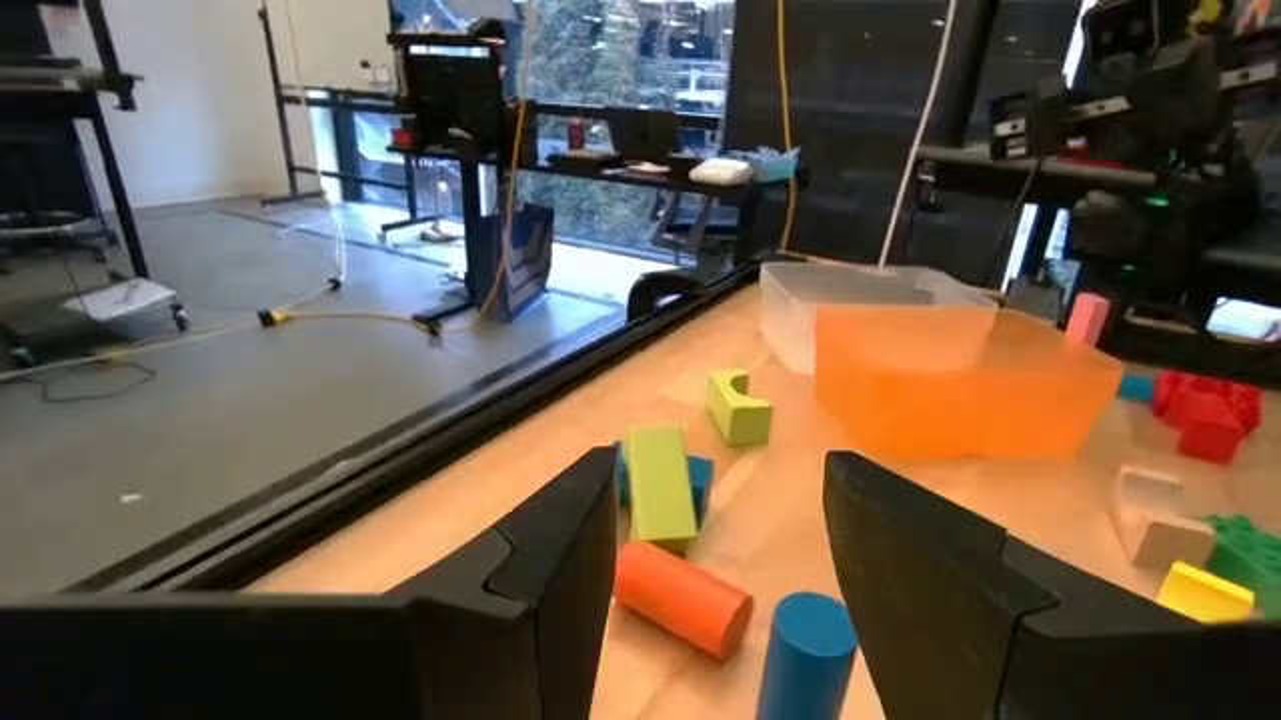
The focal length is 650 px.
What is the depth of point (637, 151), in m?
2.34
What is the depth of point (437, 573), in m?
0.06
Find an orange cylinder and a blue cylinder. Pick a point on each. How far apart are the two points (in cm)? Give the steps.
Orange cylinder: at (665, 589), depth ≈ 28.3 cm
Blue cylinder: at (811, 651), depth ≈ 21.0 cm
Gap across the image ≈ 4.6 cm
Depth gap = 28.3 - 21.0 = 7.3 cm
Distance = sqrt(gap across the image^2 + depth gap^2) = sqrt(4.6^2 + 7.3^2) = 8.6 cm
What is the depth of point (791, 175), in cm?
222.5
